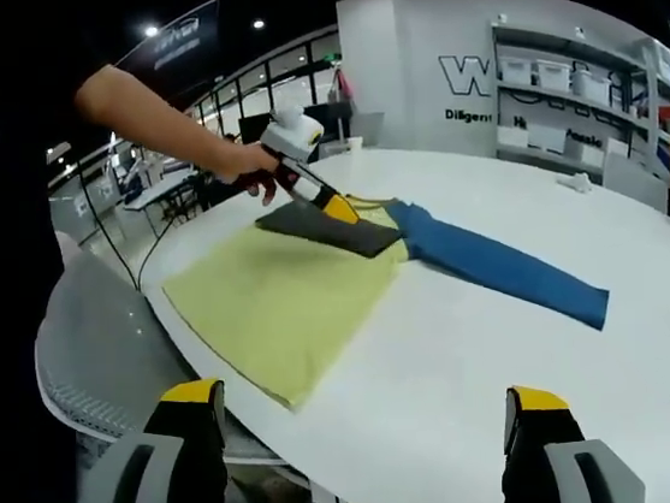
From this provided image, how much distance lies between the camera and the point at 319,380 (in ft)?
0.678

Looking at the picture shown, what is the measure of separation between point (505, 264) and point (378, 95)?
8.839 ft

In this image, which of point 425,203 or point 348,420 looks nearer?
point 348,420

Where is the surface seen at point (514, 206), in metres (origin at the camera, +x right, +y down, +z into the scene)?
(0.395, -0.110, 0.461)

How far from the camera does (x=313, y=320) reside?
0.274 m

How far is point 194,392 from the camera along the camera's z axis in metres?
0.082

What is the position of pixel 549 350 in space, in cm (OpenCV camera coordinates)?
(20.9, 9.5, 17.0)

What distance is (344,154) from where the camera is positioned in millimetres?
1203

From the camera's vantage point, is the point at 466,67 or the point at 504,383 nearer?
the point at 504,383

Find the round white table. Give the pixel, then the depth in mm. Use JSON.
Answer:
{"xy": [539, 367], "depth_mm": 160}

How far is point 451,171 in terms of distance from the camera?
74.2 cm

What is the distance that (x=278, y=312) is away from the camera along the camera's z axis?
0.967 feet

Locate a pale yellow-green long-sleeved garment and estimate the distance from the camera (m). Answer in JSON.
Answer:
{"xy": [286, 301], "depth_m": 0.310}

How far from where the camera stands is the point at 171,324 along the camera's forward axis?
12.02 inches

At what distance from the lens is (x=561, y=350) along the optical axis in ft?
0.539

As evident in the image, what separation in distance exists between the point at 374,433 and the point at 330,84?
4148mm

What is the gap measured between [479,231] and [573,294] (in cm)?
20.0

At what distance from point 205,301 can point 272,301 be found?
115mm

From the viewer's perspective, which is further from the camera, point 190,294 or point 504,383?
point 190,294
